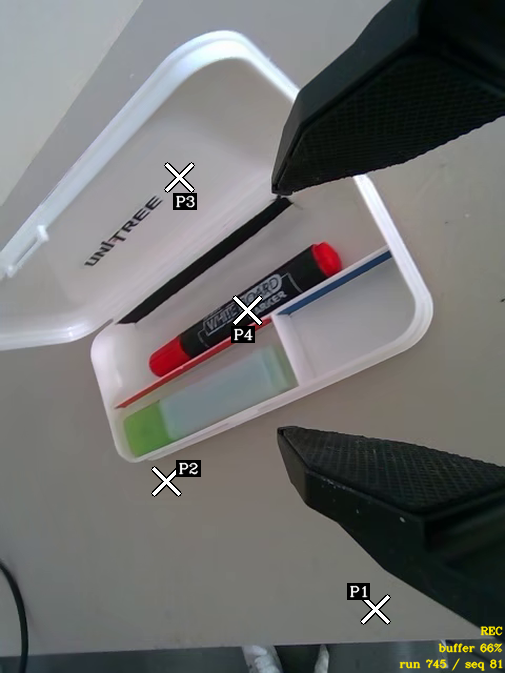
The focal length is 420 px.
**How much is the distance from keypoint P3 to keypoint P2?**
Close to 18.4 cm.

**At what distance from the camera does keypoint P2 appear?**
Approximately 26.0 cm.

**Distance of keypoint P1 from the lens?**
18.9 cm, roughly.

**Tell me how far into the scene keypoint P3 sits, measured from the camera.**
It's 16.0 cm away.

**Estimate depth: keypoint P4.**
Around 20.4 cm.

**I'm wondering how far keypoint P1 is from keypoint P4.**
About 15.3 cm apart.

